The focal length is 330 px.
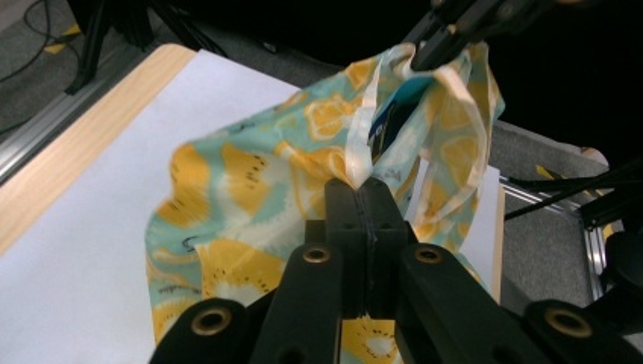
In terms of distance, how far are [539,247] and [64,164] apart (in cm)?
151.0

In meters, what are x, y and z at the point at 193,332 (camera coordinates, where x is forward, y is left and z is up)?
(0.053, 0.021, -0.025)

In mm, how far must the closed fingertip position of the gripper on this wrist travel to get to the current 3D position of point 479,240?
386

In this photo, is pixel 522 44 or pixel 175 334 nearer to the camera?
pixel 175 334

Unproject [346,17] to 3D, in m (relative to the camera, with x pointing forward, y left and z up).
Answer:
(1.214, -0.092, 0.610)

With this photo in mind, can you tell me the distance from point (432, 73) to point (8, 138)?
1.357 metres

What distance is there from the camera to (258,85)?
0.497 m

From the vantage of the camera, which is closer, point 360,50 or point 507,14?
point 507,14

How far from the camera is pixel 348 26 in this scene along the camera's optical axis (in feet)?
4.077

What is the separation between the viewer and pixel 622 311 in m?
0.485

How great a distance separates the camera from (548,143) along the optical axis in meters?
1.616

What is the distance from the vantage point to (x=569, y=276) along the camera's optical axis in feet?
4.134

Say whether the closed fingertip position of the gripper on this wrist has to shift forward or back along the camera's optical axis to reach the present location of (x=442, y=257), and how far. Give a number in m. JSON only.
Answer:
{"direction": "back", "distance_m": 0.043}

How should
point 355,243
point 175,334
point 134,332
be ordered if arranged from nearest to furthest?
point 175,334, point 355,243, point 134,332

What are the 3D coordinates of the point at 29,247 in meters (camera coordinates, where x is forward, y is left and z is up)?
(0.326, 0.292, -0.066)

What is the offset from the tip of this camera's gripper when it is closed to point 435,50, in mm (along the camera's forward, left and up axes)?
(83, -59, 86)

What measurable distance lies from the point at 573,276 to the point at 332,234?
1574 millimetres

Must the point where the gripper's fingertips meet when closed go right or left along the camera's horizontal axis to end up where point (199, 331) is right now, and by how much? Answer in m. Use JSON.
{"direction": "left", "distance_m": 0.030}

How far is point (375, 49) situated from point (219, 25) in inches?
28.34

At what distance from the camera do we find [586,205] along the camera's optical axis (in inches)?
55.59

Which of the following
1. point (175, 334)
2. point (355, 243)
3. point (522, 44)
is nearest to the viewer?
point (175, 334)

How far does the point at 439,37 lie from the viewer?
0.195 meters

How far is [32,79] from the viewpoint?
117.0 cm

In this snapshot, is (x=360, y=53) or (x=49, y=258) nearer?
(x=49, y=258)

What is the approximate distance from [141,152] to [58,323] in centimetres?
19.7

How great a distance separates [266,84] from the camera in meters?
0.502

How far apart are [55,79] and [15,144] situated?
302 mm
